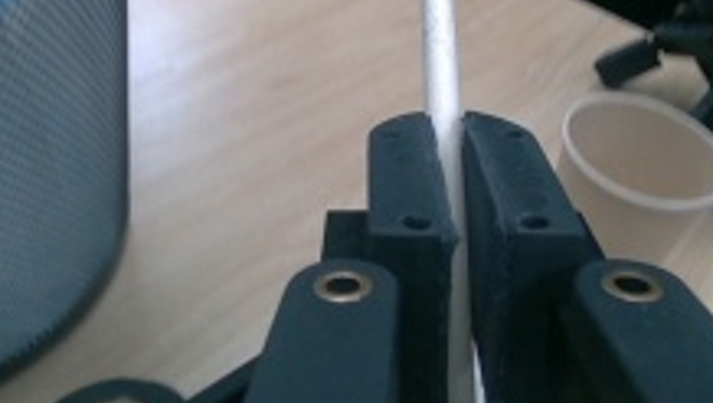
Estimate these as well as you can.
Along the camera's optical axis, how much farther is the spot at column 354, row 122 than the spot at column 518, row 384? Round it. My estimate is 34 centimetres.
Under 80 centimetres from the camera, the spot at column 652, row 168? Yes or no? yes
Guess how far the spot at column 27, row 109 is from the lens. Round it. About 22 centimetres from the camera.
